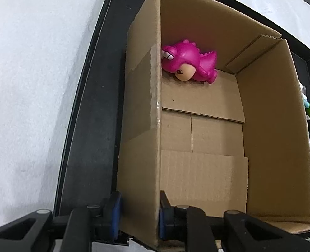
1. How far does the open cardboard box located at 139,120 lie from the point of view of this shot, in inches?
6.2
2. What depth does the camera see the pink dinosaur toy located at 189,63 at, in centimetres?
22.8
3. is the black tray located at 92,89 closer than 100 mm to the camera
No.
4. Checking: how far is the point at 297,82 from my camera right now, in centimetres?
19.4
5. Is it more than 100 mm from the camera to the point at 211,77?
Yes.
